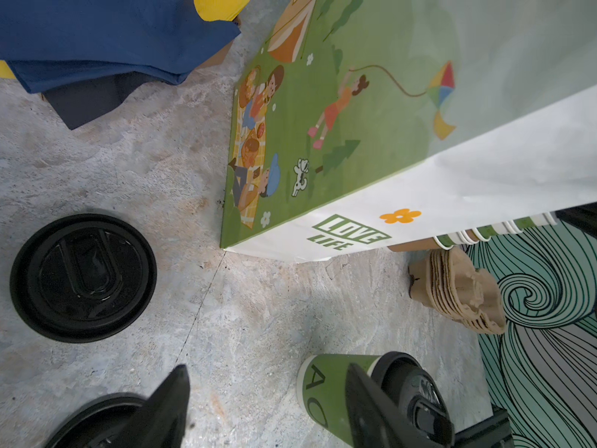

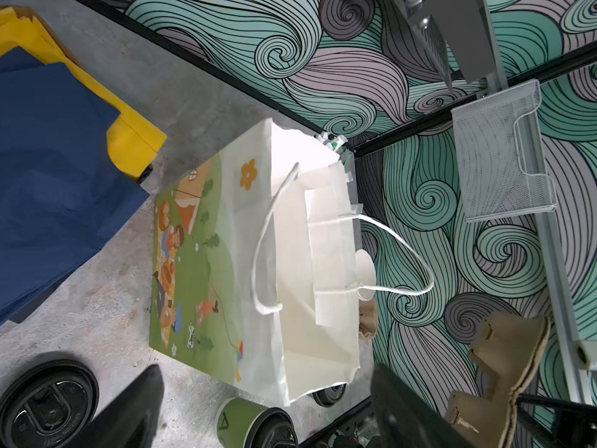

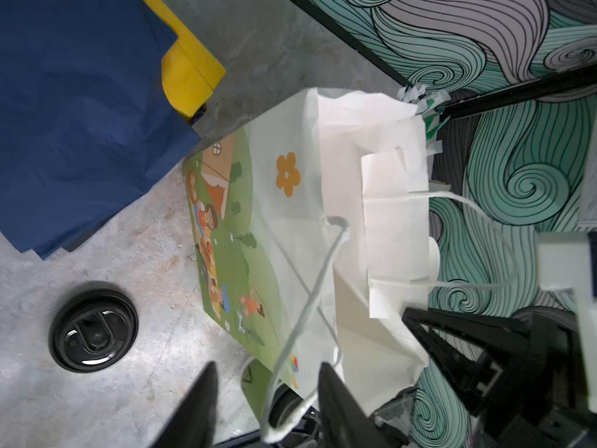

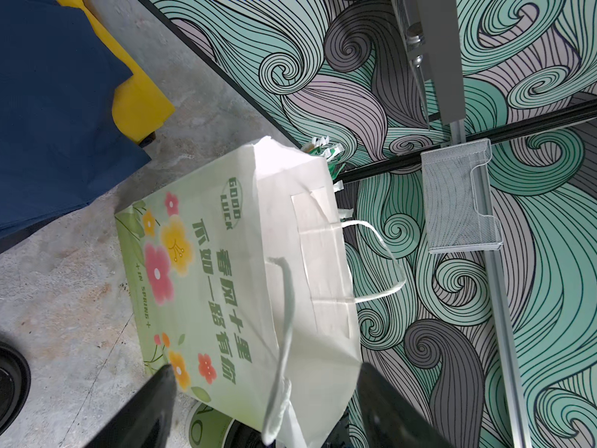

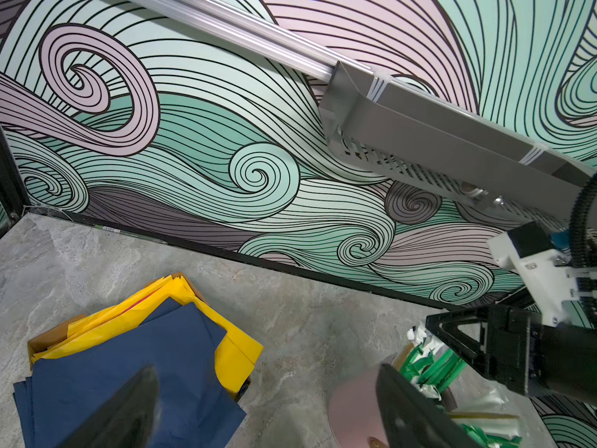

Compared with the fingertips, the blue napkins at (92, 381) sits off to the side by 21.0 centimetres left.
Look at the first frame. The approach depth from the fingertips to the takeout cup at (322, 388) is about 9.4 centimetres.
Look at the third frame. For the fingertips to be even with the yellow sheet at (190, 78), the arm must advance 27.5 centimetres.
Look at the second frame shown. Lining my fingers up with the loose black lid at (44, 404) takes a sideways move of 23.5 centimetres left.
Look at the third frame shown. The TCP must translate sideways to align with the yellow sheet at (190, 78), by 8.6 centimetres left.
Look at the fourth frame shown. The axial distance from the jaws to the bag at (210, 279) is 10.7 centimetres.
